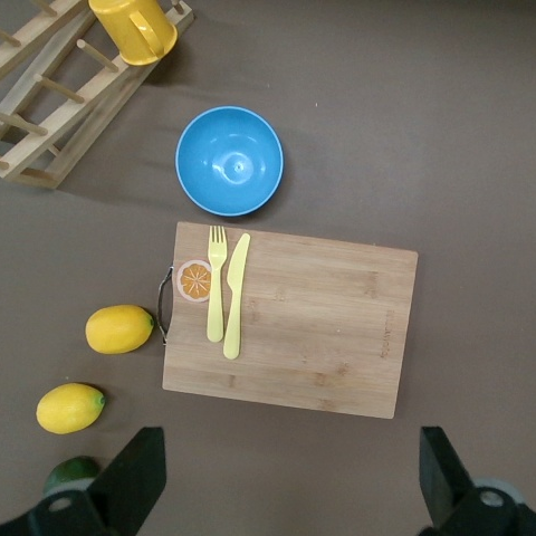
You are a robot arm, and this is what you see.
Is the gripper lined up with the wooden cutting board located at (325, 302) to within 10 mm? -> no
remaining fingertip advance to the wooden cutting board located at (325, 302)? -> 424 mm
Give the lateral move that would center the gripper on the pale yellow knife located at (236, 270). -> left by 104 mm
